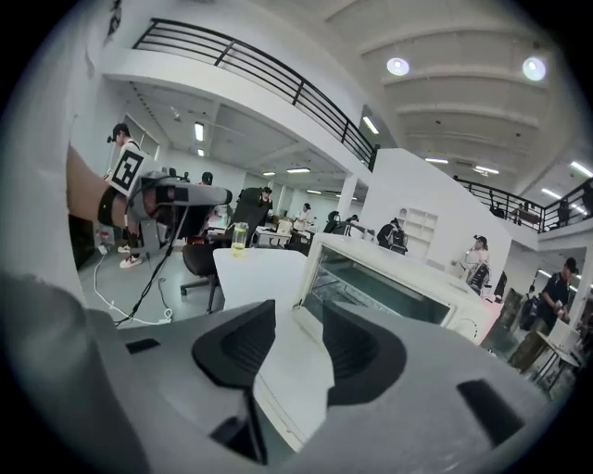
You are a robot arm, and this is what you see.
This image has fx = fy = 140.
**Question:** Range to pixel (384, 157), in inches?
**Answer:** Maybe 141.2 inches.

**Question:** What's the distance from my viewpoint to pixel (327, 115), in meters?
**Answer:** I'd estimate 2.586 meters.

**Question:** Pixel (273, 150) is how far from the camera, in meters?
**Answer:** Roughly 3.737 meters from the viewpoint.

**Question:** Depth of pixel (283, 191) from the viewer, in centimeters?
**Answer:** It's 695.6 centimeters away.

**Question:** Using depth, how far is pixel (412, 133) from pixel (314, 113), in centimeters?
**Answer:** 578.1 centimeters or so.

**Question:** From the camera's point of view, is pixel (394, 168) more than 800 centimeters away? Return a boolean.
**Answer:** false

